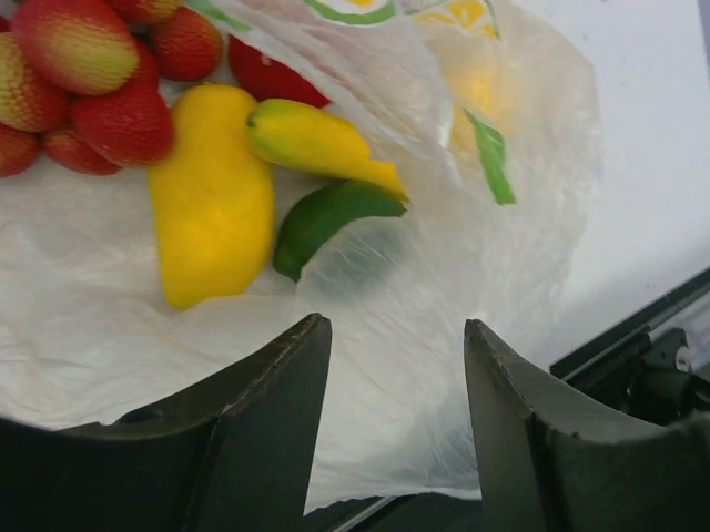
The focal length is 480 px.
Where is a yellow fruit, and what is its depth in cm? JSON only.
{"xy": [212, 180], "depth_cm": 24.2}
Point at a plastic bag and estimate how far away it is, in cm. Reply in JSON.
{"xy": [69, 346], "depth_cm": 24.8}
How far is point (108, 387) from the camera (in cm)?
25.8
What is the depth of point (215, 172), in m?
0.242
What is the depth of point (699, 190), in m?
0.574
